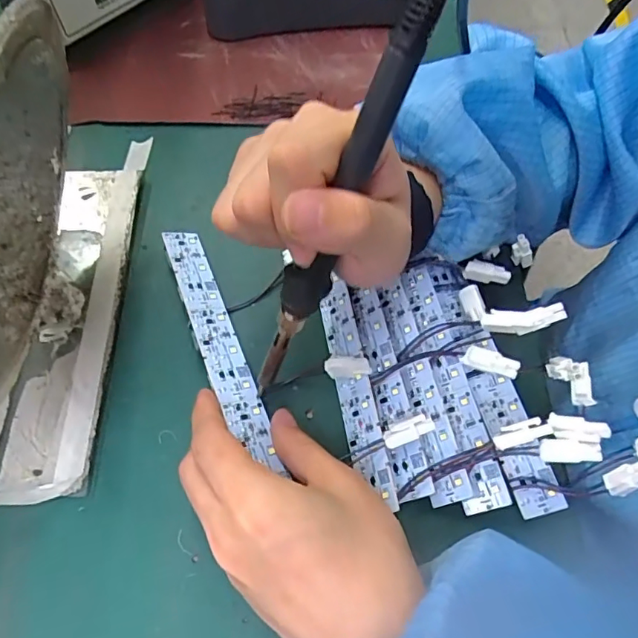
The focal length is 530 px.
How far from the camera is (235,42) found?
1.444 feet

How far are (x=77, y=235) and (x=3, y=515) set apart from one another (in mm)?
177

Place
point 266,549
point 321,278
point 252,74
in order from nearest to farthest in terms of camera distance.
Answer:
point 266,549, point 321,278, point 252,74

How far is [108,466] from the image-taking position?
28.5 centimetres

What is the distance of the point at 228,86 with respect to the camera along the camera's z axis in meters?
0.420

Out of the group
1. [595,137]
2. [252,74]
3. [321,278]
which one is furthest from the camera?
[252,74]

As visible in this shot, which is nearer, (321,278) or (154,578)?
(321,278)

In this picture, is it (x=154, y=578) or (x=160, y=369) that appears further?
(x=160, y=369)

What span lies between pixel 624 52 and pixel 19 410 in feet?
1.344

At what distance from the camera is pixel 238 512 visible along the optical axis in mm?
210

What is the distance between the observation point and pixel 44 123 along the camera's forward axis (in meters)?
0.281

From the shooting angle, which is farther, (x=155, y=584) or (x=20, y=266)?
(x=20, y=266)

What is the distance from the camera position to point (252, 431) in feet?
0.890

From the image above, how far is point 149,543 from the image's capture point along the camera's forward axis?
270 millimetres

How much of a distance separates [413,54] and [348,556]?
0.607 ft

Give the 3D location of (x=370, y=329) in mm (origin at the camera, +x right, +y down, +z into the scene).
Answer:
(31, 6, 312)

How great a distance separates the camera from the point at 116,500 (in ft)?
0.910

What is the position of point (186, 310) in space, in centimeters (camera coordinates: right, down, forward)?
(-8.0, -0.5, 31.3)

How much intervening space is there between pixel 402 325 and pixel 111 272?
0.187m

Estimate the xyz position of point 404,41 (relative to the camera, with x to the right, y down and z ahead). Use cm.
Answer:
(2.8, -9.0, 17.1)

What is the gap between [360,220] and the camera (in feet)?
0.640

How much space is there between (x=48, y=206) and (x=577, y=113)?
321mm

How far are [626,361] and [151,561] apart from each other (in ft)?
1.024
